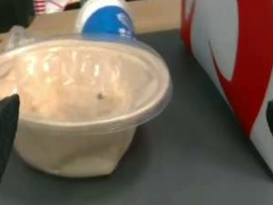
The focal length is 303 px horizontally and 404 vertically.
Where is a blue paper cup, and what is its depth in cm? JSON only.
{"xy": [104, 17], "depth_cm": 40.3}
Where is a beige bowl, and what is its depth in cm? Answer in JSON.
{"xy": [72, 98], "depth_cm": 34.5}
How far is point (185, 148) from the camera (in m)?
0.295
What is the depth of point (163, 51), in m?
0.494
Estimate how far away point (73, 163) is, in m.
0.266
